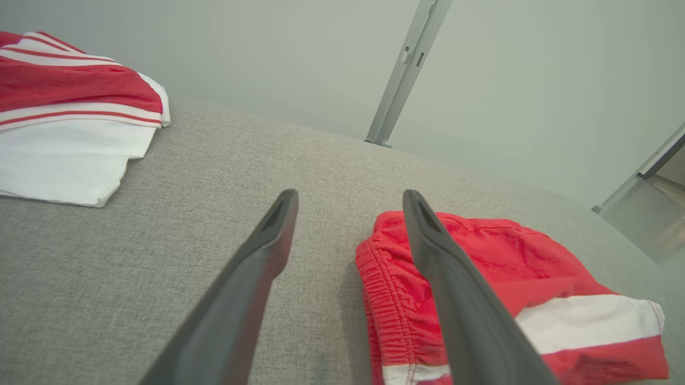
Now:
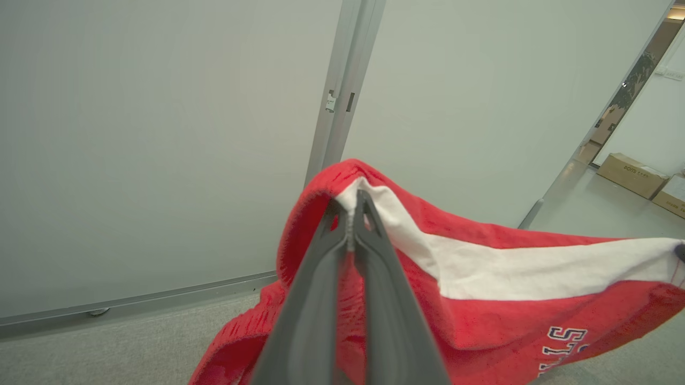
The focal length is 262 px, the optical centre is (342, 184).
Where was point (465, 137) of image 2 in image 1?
[518, 113]
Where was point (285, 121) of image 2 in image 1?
[374, 62]
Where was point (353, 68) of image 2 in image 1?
[426, 35]
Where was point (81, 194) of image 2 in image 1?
[263, 77]
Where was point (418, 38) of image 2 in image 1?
[480, 21]
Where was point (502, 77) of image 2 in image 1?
[562, 66]
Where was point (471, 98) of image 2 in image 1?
[527, 79]
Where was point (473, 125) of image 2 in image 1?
[528, 104]
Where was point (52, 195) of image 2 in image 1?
[251, 73]
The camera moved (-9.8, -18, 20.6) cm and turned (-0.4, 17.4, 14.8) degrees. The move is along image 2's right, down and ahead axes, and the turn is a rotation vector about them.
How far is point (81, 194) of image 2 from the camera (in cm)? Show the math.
Same point in image 1: (263, 77)
Lens distortion: too large to triangulate
Estimated depth ≈ 28.1 cm
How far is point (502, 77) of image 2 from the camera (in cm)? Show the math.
Same point in image 1: (562, 66)
Lens distortion: too large to triangulate
Estimated depth ≈ 56.2 cm
